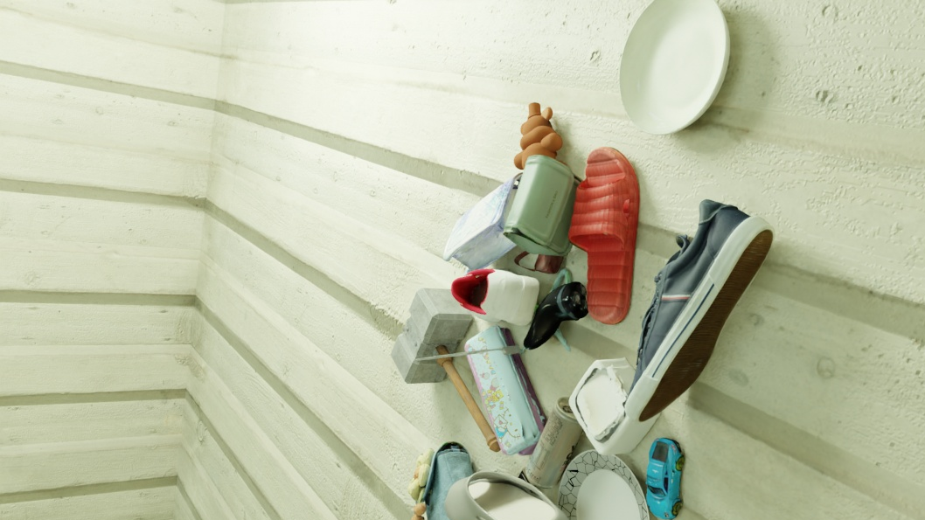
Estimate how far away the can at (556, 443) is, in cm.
117.2
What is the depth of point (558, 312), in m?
1.149
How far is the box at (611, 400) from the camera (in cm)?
106.9
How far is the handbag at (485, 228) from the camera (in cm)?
129.1
